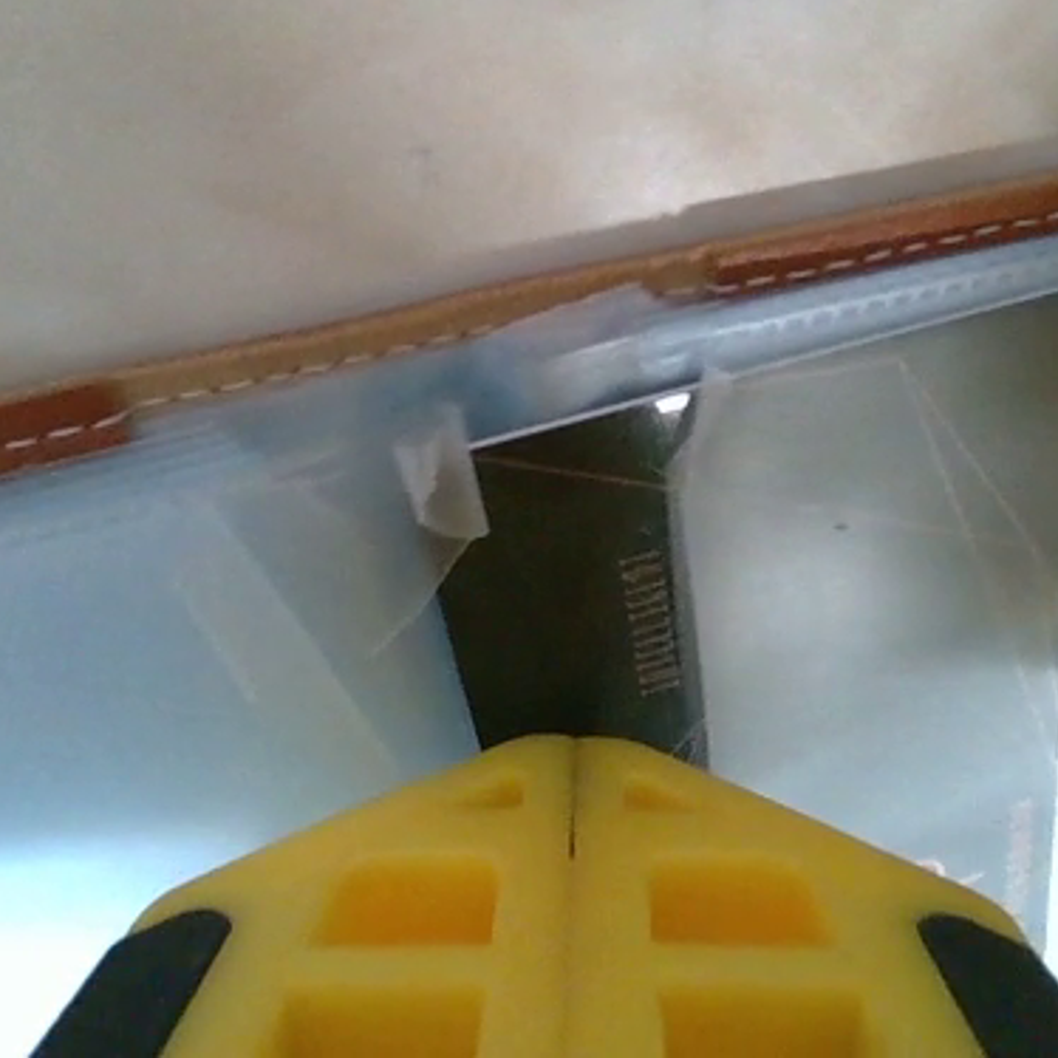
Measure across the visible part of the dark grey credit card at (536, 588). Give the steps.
Actual span ~ 2.0 cm
Opposite edges: (439, 594), (679, 580)
Apparent span = sqrt((679 - 439)**2 + (594 - 580)**2) = 240 px
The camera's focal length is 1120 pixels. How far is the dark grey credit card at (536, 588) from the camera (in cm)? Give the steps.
Depth = focal length * actual span / apparent span = 1120 * 2.0 / 240 = 9.3 cm
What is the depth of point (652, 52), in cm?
7.7
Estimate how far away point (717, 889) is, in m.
0.071
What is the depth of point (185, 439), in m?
0.082
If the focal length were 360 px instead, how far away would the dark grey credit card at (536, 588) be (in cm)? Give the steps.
Depth = focal length * actual span / apparent span = 360 * 2.0 / 240 = 3.0 cm
